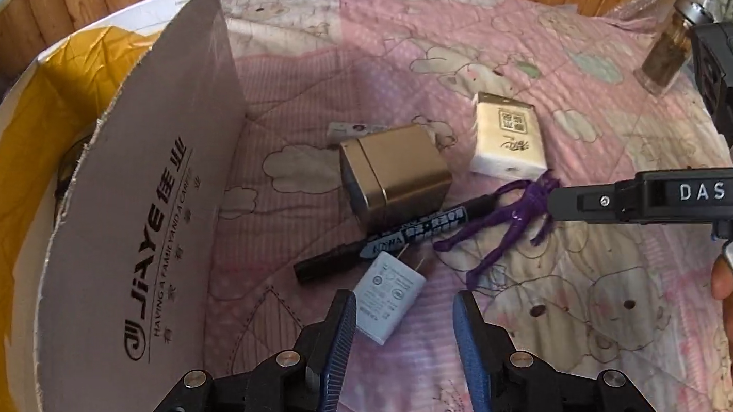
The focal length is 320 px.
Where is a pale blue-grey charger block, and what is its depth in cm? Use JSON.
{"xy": [388, 298], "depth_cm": 16.3}
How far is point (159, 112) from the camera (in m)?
0.107
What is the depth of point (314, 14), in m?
0.324
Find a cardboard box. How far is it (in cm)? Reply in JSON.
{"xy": [143, 236], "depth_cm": 10.0}
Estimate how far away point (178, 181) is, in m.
0.130
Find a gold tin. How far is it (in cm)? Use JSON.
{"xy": [396, 179], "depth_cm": 16.8}
